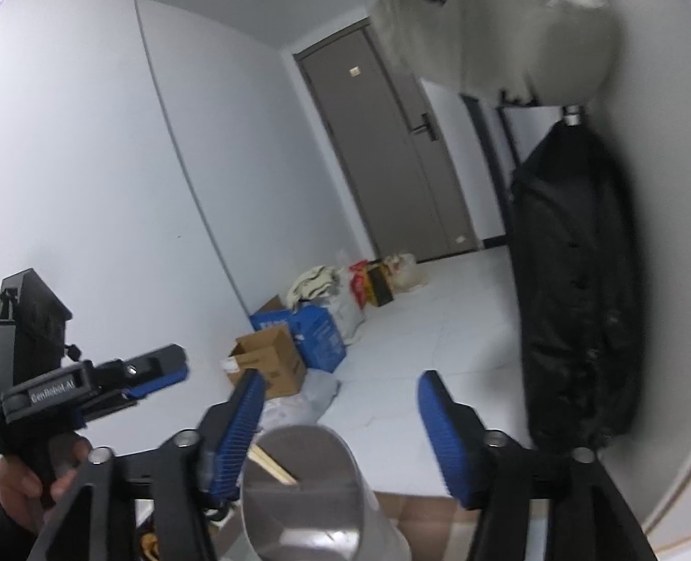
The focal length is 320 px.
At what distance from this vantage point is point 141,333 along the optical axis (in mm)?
912

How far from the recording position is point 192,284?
1155 mm

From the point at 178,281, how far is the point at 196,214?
1.045 feet

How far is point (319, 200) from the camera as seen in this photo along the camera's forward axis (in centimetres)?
217.4

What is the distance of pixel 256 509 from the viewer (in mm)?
203

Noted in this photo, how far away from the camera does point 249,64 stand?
1.741 m

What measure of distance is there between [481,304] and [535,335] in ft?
4.202

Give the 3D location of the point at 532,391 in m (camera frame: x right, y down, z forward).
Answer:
(0.240, 0.140, 0.334)

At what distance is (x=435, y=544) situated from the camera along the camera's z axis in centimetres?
21.6

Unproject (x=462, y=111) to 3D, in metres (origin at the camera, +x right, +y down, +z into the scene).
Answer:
(0.822, -1.189, 1.873)

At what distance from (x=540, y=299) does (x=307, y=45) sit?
2.706 m

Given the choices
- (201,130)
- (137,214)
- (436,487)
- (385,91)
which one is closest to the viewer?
(436,487)

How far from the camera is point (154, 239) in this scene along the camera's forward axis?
103.2cm

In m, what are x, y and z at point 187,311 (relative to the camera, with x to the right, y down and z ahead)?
(-0.610, 0.116, 1.107)

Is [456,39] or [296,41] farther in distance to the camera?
[296,41]

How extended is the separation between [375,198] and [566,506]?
8.235 ft

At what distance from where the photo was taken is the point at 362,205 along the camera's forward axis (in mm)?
2519

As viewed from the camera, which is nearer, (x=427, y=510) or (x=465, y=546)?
(x=465, y=546)

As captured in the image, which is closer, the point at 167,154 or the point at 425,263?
the point at 167,154

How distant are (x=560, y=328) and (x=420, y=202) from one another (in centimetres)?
218.6

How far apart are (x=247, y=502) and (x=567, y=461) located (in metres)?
0.241

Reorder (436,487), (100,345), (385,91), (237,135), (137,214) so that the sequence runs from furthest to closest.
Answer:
(385,91) > (237,135) > (137,214) > (100,345) > (436,487)

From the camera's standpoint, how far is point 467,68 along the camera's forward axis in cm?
21.9
